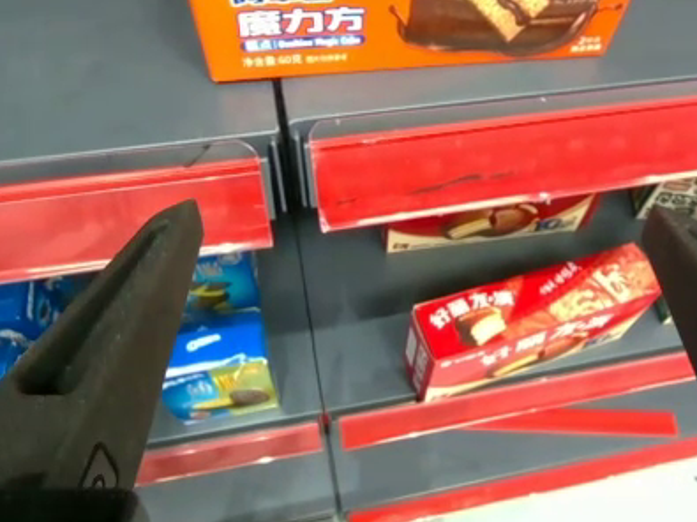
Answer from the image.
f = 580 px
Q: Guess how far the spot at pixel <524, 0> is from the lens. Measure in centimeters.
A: 23.4 centimeters
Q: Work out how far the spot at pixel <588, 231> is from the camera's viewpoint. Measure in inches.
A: 27.3 inches
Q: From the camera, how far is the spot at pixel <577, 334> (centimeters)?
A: 57.2 centimeters
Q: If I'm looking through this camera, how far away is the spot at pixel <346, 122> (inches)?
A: 9.8 inches
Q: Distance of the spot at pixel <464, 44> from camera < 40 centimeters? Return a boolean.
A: true
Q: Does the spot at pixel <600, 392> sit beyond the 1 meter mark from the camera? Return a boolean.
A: false
